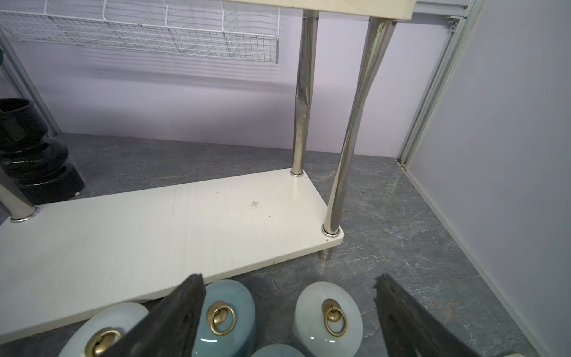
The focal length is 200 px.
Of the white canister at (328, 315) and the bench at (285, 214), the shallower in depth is the white canister.
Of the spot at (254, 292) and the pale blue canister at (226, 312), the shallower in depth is the pale blue canister at (226, 312).
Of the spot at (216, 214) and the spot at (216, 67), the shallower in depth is the spot at (216, 214).
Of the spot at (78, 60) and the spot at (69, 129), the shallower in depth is the spot at (78, 60).
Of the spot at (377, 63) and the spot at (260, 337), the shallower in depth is the spot at (377, 63).
